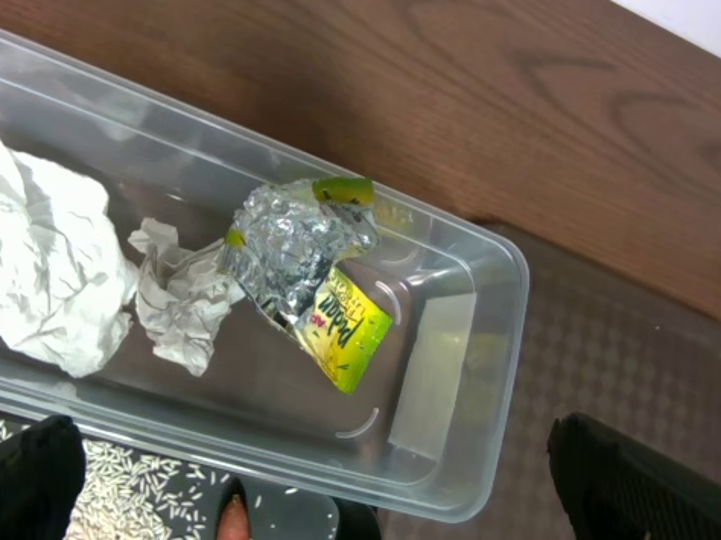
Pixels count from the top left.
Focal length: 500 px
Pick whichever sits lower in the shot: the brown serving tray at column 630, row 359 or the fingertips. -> the fingertips
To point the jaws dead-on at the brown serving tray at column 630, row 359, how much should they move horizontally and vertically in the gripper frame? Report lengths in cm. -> right: 23.9cm and down: 15.3cm
